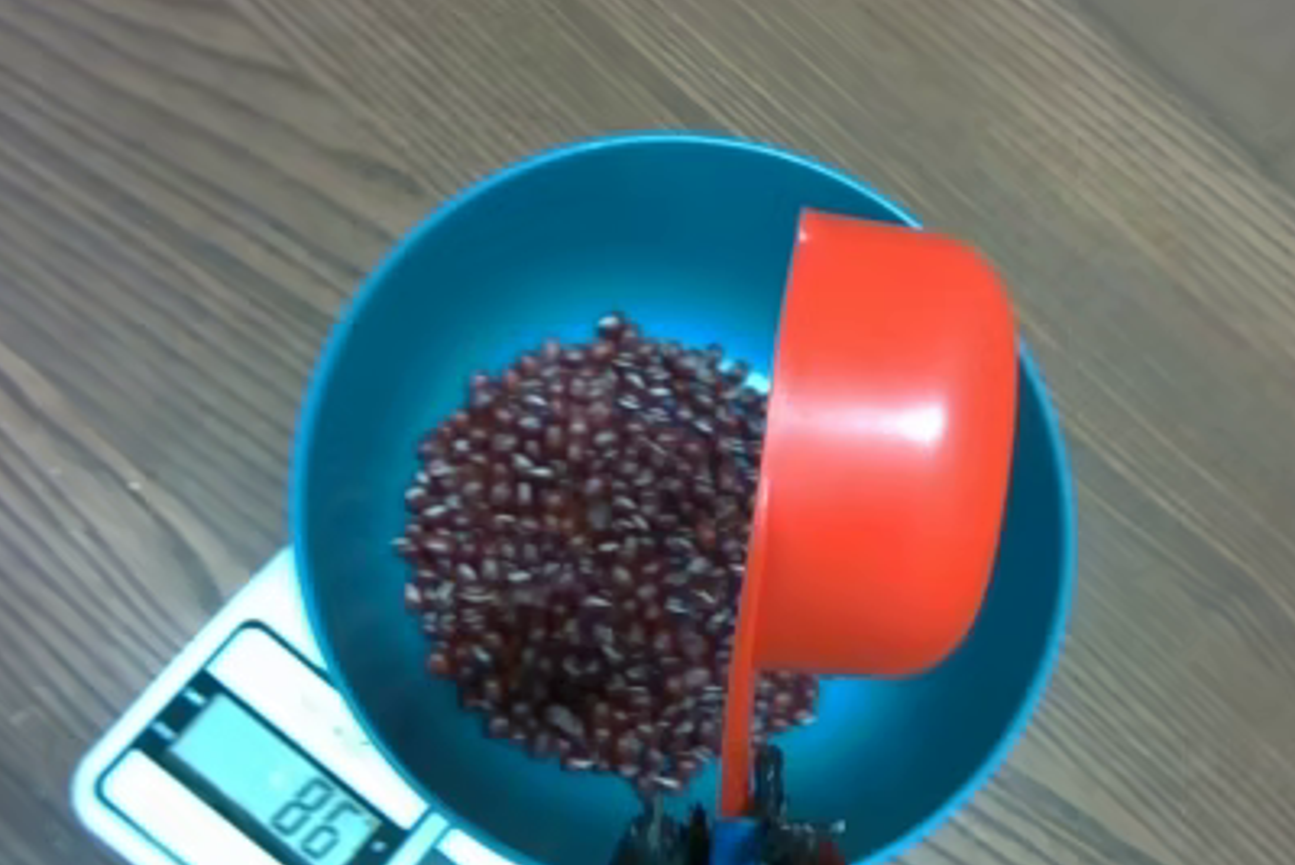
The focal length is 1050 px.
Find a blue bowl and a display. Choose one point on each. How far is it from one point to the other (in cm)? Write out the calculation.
Blue bowl: pixel (632, 221), depth ≈ 26.1 cm
Display: pixel (231, 749), depth ≈ 26.2 cm
Offset across the image ≈ 16.6 cm
Depth offset = 26.2 - 26.1 = 0.1 cm
Straight-line distance = sqrt(offset across the image^2 + depth offset^2) = sqrt(16.6^2 + 0.1^2) = 16.6 cm
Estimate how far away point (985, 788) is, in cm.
32.9
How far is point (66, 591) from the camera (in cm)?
27.7
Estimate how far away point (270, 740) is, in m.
0.264
